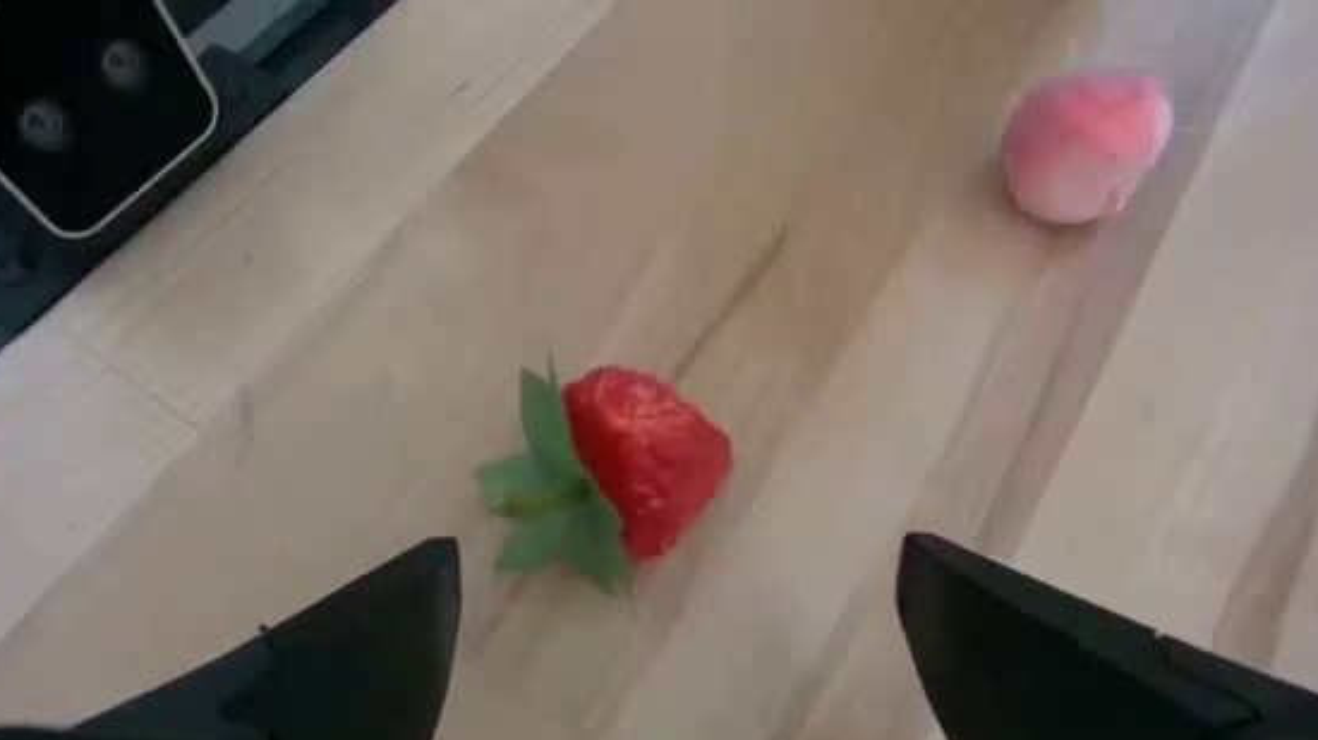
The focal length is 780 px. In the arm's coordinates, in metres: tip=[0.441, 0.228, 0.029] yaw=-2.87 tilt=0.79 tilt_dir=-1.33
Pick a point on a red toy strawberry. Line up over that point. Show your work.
Red toy strawberry: at (643, 456)
Going straight down, the gripper lands at: (657, 611)
Gap right in the image ≈ -0.004 m
Gap up in the image ≈ 0.018 m
Image right, in the arm's axes = (cos(yaw), sin(yaw)) = (cos(-2.87), sin(-2.87)) = (-0.963, -0.268)
Image up, in the arm's axes = (-sin(yaw), cos(yaw)) = (0.268, -0.963)
Move = gap right × image right + gap up × image up = -0.004 × (-0.963, -0.268) + 0.018 × (0.268, -0.963) = (0.009, -0.016) m
Target = tip + move = (0.441, 0.228) + (0.009, -0.016) = (0.450, 0.212) m
Distance to move = √(0.009² + (-0.016)²) = 0.018 m
Lined up before the move (within 0.02 m)? 0.018 < 0.02, so yes
